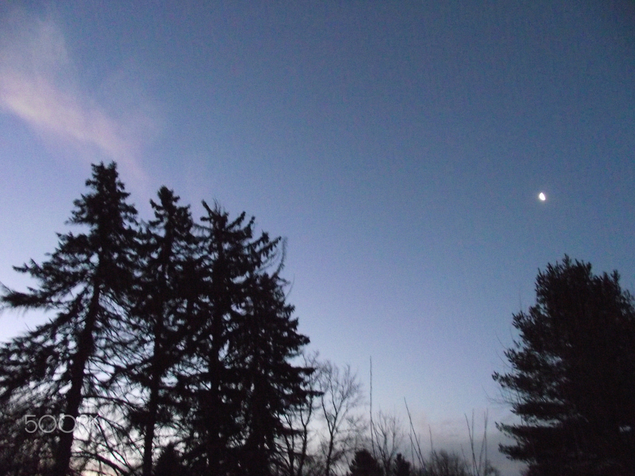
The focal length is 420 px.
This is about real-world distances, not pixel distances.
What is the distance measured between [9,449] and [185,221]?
1023 centimetres

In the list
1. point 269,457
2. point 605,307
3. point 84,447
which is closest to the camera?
point 84,447

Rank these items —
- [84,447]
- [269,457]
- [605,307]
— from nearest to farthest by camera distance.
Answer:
[84,447]
[269,457]
[605,307]

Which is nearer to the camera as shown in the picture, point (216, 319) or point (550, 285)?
point (216, 319)

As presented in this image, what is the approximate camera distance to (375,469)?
22172mm

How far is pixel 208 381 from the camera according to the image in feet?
51.2

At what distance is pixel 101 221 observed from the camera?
15398 millimetres

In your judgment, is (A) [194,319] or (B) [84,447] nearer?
(B) [84,447]

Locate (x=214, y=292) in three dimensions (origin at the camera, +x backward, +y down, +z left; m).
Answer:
(-16.84, 2.17, 4.14)

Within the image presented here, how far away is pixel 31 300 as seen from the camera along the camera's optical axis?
13.3 metres

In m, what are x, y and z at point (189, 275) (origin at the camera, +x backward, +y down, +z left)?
(-17.03, 1.53, 5.19)

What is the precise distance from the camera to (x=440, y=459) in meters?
8.82

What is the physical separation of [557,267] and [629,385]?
620cm

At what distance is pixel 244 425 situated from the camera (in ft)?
49.1

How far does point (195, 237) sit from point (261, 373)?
665 cm

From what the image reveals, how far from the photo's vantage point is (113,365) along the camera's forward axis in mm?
13680

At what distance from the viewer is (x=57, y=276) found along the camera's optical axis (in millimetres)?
13766

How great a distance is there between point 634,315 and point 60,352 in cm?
2190

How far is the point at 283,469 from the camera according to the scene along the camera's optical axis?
1444cm

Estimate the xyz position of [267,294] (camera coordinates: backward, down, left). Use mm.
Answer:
(-16047, 2171, 1914)

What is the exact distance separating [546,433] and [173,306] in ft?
53.0

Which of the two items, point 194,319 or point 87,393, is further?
point 194,319

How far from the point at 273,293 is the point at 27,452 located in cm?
865
